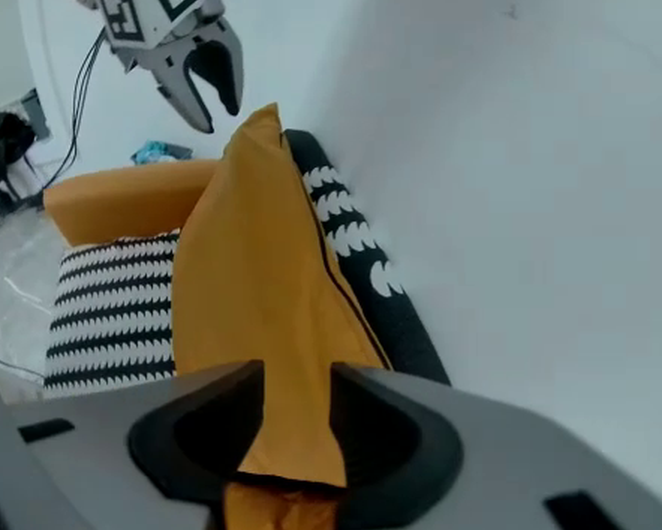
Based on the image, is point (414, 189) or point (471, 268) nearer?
point (471, 268)

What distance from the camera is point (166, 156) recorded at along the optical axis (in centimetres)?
88.7

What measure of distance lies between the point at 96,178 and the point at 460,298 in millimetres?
751

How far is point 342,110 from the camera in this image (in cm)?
33.1

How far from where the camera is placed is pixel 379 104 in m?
0.26

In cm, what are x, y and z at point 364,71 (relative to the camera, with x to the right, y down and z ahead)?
(5.6, -27.2, 26.3)

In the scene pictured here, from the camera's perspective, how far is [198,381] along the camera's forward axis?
0.07 metres

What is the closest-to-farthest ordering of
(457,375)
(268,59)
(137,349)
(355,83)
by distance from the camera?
(457,375) < (355,83) < (137,349) < (268,59)

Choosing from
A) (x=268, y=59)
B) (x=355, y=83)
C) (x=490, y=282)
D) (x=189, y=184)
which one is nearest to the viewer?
(x=490, y=282)

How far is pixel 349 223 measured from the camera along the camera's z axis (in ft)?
1.01

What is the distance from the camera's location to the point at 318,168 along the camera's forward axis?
0.37 meters

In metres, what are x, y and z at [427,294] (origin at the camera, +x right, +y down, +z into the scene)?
(0.107, 0.032, 0.246)

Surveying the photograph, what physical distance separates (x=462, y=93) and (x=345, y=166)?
0.21 meters

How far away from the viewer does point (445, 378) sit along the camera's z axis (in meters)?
0.22

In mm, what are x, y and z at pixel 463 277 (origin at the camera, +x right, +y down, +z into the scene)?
(125, 13, 204)

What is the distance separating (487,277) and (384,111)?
225mm

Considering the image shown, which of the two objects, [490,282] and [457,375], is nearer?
[490,282]

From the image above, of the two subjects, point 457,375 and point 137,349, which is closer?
point 457,375

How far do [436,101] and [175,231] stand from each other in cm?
64.3

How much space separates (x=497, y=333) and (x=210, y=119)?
36.1 cm

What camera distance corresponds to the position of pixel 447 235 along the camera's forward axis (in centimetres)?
21.4

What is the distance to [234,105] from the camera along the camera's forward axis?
22.5 centimetres
